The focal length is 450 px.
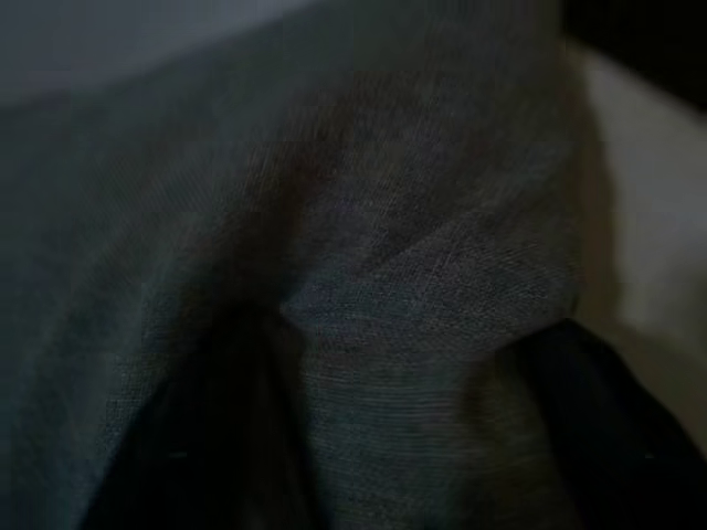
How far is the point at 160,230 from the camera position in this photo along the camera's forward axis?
10.0cm

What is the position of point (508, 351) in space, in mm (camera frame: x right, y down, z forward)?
(29, 17, 85)

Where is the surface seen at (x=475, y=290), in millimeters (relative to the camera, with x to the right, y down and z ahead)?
(24, 6, 88)

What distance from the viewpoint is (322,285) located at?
0.101 metres

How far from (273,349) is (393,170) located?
46 millimetres

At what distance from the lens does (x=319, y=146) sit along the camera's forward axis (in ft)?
0.307

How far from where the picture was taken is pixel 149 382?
9.5 cm

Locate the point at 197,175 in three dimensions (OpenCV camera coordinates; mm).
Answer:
(-36, -19, 103)

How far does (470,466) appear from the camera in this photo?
82 millimetres

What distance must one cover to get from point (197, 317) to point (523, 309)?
6.7 cm

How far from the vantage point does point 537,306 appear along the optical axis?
0.088 m

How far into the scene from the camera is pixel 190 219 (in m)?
0.097

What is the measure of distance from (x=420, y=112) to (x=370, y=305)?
0.139 feet

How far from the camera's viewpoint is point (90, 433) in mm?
98

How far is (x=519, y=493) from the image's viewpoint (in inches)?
3.13

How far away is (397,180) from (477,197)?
1.7cm

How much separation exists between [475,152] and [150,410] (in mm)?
82

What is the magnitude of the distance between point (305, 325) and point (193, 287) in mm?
26
